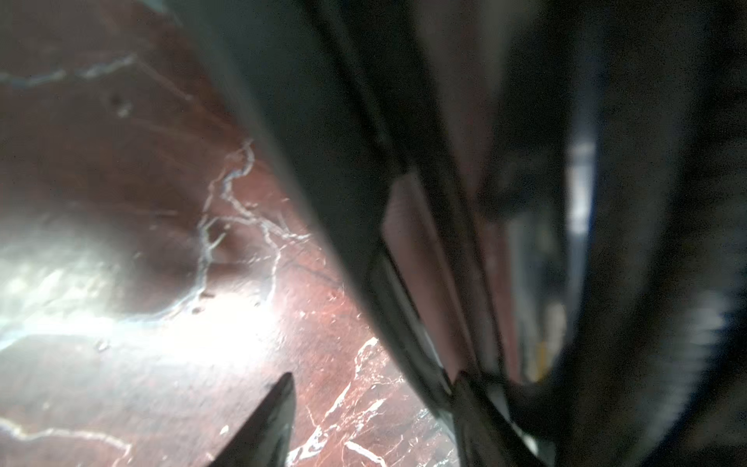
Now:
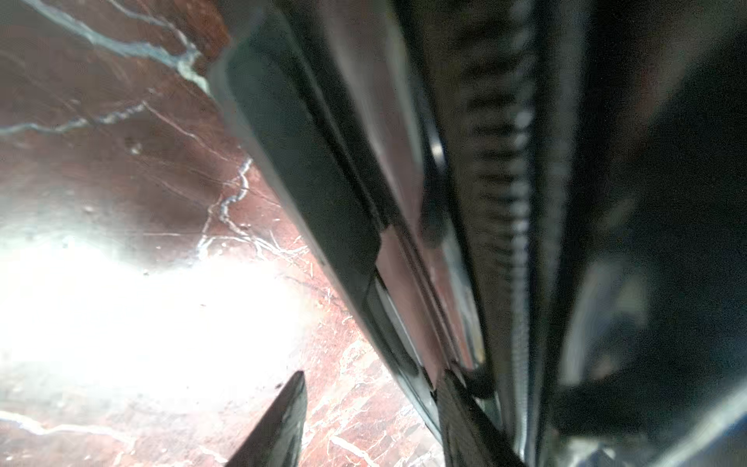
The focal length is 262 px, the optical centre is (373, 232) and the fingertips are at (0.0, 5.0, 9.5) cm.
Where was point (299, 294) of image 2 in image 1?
[310, 284]
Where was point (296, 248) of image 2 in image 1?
[307, 233]
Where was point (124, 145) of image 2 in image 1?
[110, 105]
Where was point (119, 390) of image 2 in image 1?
[112, 391]
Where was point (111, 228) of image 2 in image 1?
[98, 203]
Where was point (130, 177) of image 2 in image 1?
[118, 144]
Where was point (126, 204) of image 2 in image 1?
[114, 176]
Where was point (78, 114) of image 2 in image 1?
[55, 65]
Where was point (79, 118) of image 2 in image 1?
[57, 69]
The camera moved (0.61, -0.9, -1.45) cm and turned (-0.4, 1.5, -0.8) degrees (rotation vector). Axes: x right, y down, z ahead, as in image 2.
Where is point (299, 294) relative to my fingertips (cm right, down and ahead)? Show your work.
Match in image 1: (310, 284)
Lens distortion: small, but non-square pixels can throw off triangulation
Depth by eye ≈ 15.2 cm
Right of the camera ≈ -4.3 cm
Down from the camera ≈ 3.4 cm
From the fingertips = (right, down, depth) − fingertips = (-4.3, 3.4, 15.2) − (0.0, 5.0, 9.5) = (-4.3, -1.6, 5.7) cm
Would closing now pinch that exact spot? no
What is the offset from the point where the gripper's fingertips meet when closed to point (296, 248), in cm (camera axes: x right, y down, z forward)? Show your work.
Match in image 1: (307, 233)
Lens distortion: small
With the camera's turn undone = (307, 233) rotated by (0.4, -1.5, 0.8) degrees = (300, 230)
Parallax in y = 230 − 248 = -18 px
Pixels from centre = 230 − 232 = -2 px
Depth = (focal length × move down − pixels from centre × move ahead) ÷ parallax = (262 × (-0.9) − (-2) × (-1.45)) ÷ (-18) = (-235.8 − 2.9) ÷ (-18) = -238.7 ÷ (-18) = 13.3 cm
Right of the camera = (x − centre x) × depth ÷ focal length = (296 − 373) × 13.3 ÷ 262 = -3.9 cm
Down from the camera = (y − centre y) × depth ÷ focal length = (248 − 232) × 13.3 ÷ 262 = 0.8 cm
From the fingertips = (right, down, depth) − fingertips = (-3.9, 0.8, 13.3) − (0.0, 5.0, 9.5) = (-3.9, -4.2, 3.8) cm
Would closing now pinch that exact spot? no
